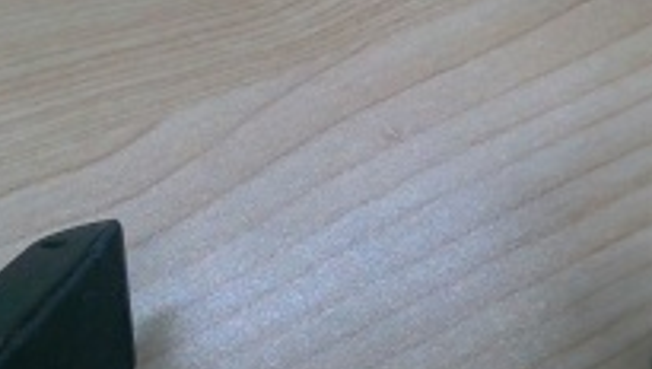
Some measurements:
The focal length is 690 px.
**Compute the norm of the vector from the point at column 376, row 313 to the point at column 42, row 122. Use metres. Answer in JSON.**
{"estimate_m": 0.070}

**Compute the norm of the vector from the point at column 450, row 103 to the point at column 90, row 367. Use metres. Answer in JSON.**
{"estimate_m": 0.080}

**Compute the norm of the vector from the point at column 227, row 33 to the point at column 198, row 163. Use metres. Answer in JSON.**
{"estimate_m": 0.030}

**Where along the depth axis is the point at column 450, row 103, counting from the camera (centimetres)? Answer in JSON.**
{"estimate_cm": 12.9}

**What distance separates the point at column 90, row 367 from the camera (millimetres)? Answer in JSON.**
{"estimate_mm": 77}

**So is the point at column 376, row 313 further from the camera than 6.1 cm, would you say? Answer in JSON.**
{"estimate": true}

